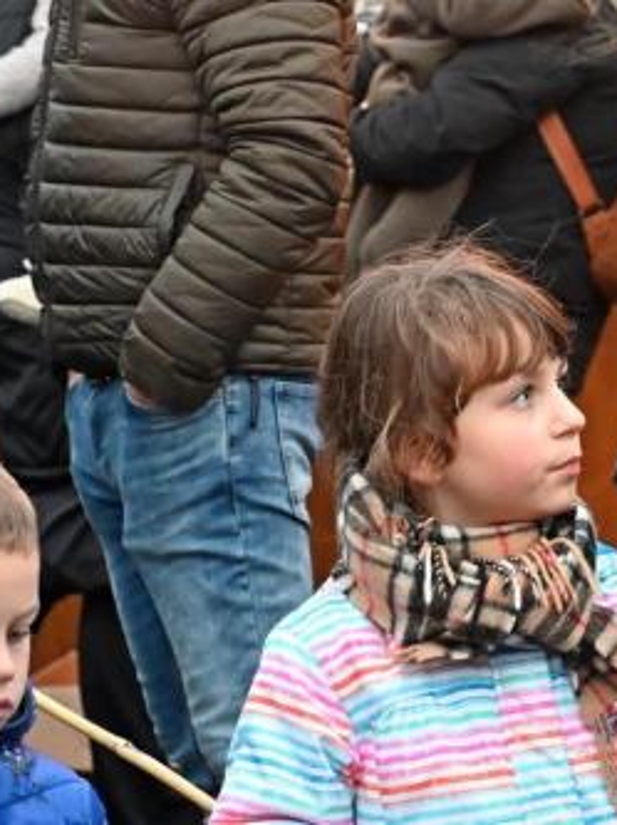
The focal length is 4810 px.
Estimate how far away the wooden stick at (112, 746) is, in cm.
678.7
